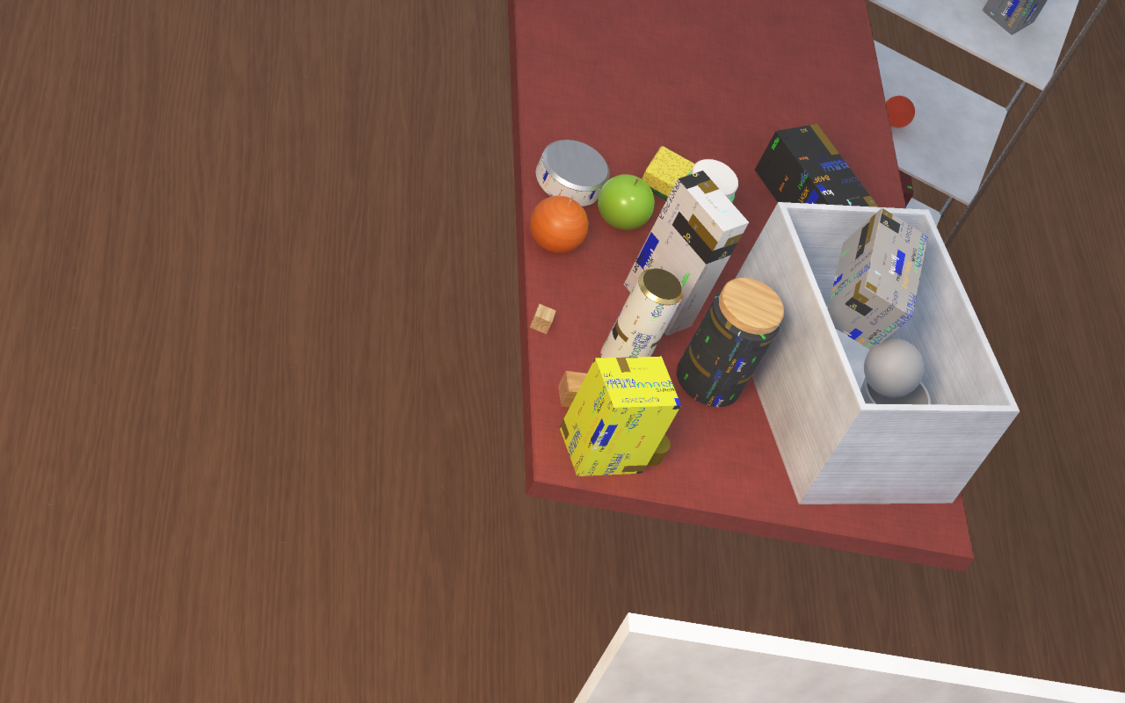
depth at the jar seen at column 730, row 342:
2.55m
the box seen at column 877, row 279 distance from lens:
2.55m
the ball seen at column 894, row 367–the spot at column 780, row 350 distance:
0.13m
